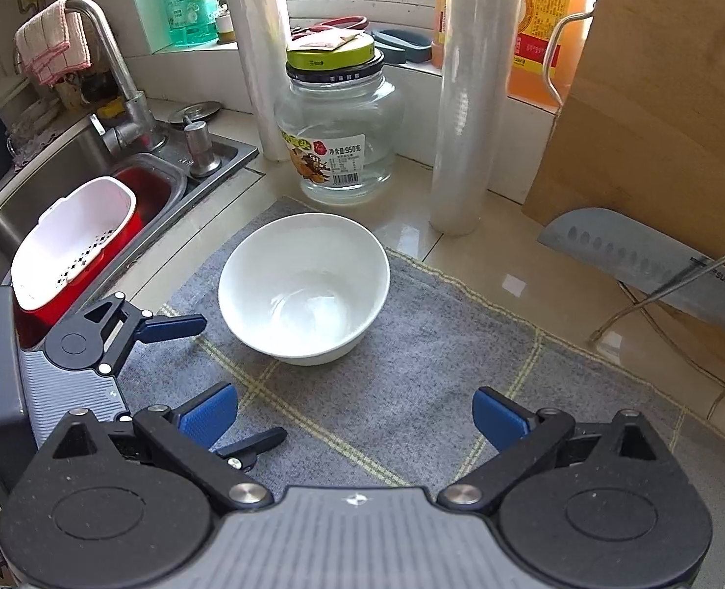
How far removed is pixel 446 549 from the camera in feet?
0.138

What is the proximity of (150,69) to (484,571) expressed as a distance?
2.561 ft

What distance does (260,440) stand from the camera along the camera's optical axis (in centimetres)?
20.1

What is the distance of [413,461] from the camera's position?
20.5 centimetres

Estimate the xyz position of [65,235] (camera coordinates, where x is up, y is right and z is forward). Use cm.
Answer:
(8.6, -41.6, 38.4)

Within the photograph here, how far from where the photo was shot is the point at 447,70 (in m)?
0.202

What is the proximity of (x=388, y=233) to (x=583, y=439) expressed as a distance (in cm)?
25.9

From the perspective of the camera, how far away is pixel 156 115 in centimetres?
51.5

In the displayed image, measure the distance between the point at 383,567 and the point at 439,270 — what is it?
0.842ft

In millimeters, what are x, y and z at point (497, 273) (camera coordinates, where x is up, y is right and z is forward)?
(17, 110, 284)

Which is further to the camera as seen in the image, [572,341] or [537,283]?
[537,283]

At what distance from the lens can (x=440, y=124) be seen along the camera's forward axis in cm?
24.2

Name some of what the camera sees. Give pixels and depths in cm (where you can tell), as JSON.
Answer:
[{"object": "glass jar", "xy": [337, 136]}, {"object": "knife blade", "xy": [651, 273], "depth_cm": 19.3}]

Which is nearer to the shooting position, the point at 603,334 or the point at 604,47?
the point at 604,47

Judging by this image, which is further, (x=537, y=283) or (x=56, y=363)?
(x=537, y=283)

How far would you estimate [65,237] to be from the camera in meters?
0.384

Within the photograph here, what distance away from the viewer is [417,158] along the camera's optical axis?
36.8 centimetres

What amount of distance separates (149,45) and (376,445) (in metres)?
0.706
